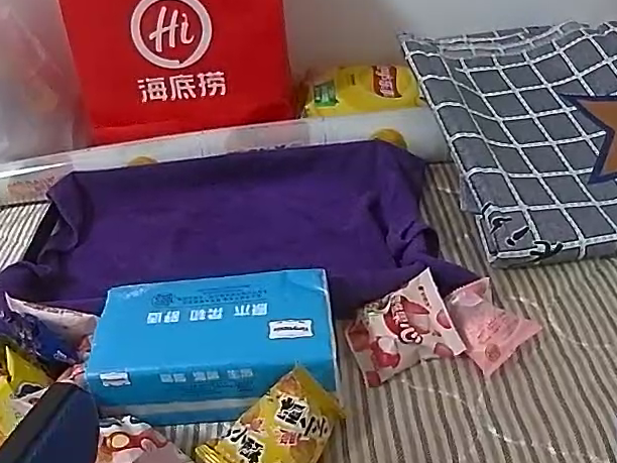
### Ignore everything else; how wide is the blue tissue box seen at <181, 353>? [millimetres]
about 93 mm

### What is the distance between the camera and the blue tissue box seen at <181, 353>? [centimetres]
about 35 cm

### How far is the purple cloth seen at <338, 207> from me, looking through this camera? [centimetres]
about 56 cm

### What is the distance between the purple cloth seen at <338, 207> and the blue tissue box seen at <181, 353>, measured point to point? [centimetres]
about 24 cm

